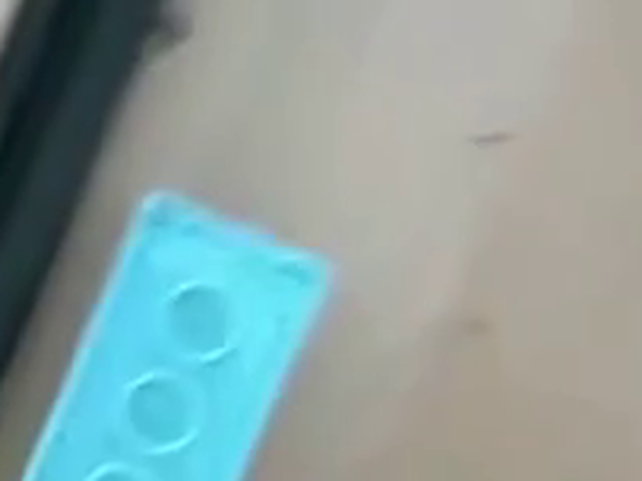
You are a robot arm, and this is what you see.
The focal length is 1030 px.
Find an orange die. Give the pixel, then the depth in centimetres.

not in the image

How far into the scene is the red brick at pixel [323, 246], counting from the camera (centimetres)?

not found

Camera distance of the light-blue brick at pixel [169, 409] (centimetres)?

16.3 cm

